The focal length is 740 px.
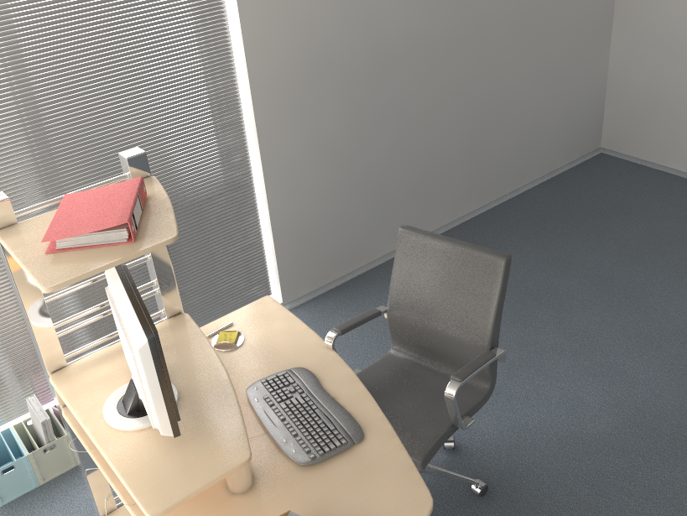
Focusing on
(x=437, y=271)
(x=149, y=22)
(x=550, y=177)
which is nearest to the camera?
(x=437, y=271)

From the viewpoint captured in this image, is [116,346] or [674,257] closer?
[116,346]

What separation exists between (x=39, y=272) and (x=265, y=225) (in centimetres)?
215

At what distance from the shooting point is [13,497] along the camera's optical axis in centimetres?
333

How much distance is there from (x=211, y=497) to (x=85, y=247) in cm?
85

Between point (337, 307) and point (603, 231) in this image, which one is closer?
point (337, 307)

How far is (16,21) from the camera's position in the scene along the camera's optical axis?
9.87ft

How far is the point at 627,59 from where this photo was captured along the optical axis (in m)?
5.47

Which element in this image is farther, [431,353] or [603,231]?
[603,231]

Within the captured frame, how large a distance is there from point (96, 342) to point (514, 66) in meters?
3.39

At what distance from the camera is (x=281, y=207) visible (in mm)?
4132

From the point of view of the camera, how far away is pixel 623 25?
5394mm

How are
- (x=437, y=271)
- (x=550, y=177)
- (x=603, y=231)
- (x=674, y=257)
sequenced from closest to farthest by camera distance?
(x=437, y=271)
(x=674, y=257)
(x=603, y=231)
(x=550, y=177)

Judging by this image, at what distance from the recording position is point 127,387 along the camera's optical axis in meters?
2.45

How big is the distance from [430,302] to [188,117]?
1567 mm

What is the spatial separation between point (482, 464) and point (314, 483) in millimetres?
1211

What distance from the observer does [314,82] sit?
3.97m

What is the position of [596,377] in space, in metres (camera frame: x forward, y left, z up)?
(3.70, -1.26, -0.59)

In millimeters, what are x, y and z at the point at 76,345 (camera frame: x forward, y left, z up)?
(3723, 1334, -436)

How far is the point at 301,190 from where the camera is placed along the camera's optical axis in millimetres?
4179

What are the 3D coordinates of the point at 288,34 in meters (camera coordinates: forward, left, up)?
(3.75, 0.28, 1.13)

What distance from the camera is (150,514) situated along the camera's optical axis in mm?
2065

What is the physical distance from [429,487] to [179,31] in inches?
92.5
